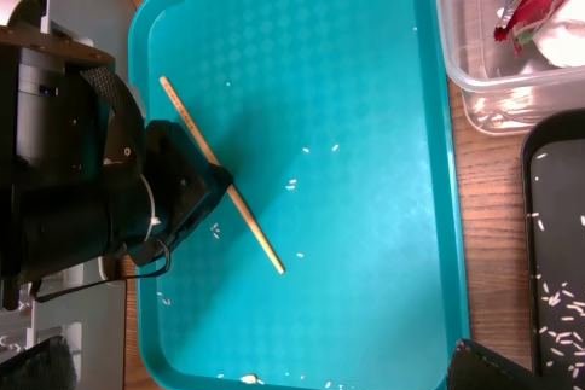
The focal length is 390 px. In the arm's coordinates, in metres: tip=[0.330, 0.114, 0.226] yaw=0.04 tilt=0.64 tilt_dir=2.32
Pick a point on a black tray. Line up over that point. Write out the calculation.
Black tray: at (552, 157)
Going straight down, the gripper lands at: (392, 272)
Gap right in the picture ≈ 0.103 m
Gap up in the picture ≈ 0.082 m
Picture right, in the arm's axes = (cos(yaw), sin(yaw)) = (cos(0.04), sin(0.04)) = (0.999, 0.040)
Picture up, in the arm's axes = (-sin(yaw), cos(yaw)) = (-0.040, 0.999)
Move = gap right × picture right + gap up × picture up = 0.103 × (0.999, 0.040) + 0.082 × (-0.040, 0.999) = (0.100, 0.086) m
Goal = tip + move = (0.330, 0.114) + (0.100, 0.086) = (0.430, 0.200) m
Distance to move = √(0.100² + 0.086²) = 0.132 m
Lined up before moving (within 0.02 m)? 0.132 ≥ 0.02, so no
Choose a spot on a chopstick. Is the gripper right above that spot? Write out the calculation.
Chopstick: at (249, 221)
Going straight down, the gripper lands at: (392, 272)
Gap right in the picture ≈ -0.124 m
Gap up in the picture ≈ 0.041 m
Picture right, in the arm's axes = (cos(yaw), sin(yaw)) = (cos(0.04), sin(0.04)) = (0.999, 0.040)
Picture up, in the arm's axes = (-sin(yaw), cos(yaw)) = (-0.040, 0.999)
Move = gap right × picture right + gap up × picture up = -0.124 × (0.999, 0.040) + 0.041 × (-0.040, 0.999) = (-0.126, 0.036) m
Goal = tip + move = (0.330, 0.114) + (-0.126, 0.036) = (0.204, 0.150) m
Distance to move = √((-0.126)² + 0.036²) = 0.131 m
Lined up (within 0.02 m)? 0.131 ≥ 0.02, so no
